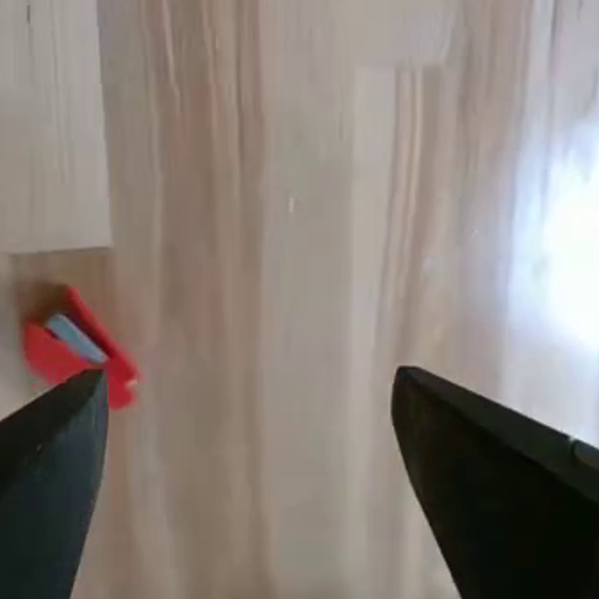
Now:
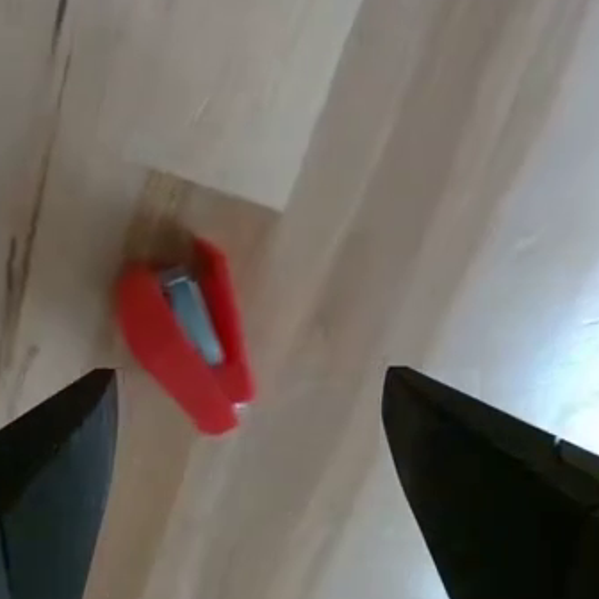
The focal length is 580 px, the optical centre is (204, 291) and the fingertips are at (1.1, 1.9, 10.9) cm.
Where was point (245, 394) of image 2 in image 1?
[131, 376]
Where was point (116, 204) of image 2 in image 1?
[0, 286]
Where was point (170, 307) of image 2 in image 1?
[58, 339]
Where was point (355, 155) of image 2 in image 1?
[143, 190]
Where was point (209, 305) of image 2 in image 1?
[82, 328]
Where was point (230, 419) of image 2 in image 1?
[128, 395]
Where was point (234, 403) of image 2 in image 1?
[126, 383]
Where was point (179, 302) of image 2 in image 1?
[61, 333]
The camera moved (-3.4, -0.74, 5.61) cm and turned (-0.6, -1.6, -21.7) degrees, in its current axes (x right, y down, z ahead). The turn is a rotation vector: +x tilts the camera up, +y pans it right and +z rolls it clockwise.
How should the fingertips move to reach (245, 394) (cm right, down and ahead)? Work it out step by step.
Match in image 1: (131, 376)
Lens distortion: small
Corrected for the turn = (131, 376) rotated by (0.6, 1.6, 21.7) degrees = (122, 340)
Disparity in x = 122 - 245 = -123 px
Pixels from centre = 122 - 204 = -82 px
Depth = (focal length * move right - pixels from centre * move ahead) / disparity = (580 * (-3.4) - (-82) * 5.61) / (-123) = (-1972 - (-460.02)) / (-123) = -1511.98 / (-123) = 12.3 cm
Right of the camera = (x - centre x) * depth / focal length = (245 - 204) * 12.3 / 580 = 0.9 cm
Down from the camera = (y - centre y) * depth / focal length = (394 - 291) * 12.3 / 580 = 2.2 cm
From the fingertips = (right, down, depth) - fingertips = (0.9, 2.2, 12.3) - (1.1, 1.9, 10.9) = (-0.2, 0.3, 1.4) cm
Between the fingers? maybe
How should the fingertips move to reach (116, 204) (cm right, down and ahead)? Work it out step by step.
Match in image 1: (0, 286)
Lens distortion: small
Corrected for the turn = (0, 286) rotated by (0.6, 1.6, 21.7) degrees = (35, 209)
Disparity in x = 35 - 116 = -81 px
Pixels from centre = 35 - 204 = -169 px
Depth = (focal length * move right - pixels from centre * move ahead) / disparity = (580 * (-3.4) - (-169) * 5.61) / (-81) = (-1972 - (-948.09)) / (-81) = -1023.91 / (-81) = 12.6 cm
Right of the camera = (x - centre x) * depth / focal length = (116 - 204) * 12.6 / 580 = -1.9 cm
Down from the camera = (y - centre y) * depth / focal length = (204 - 291) * 12.6 / 580 = -1.9 cm
From the fingertips = (right, down, depth) - fingertips = (-1.9, -1.9, 12.6) - (1.1, 1.9, 10.9) = (-3.0, -3.8, 1.7) cm
Between the fingers? no
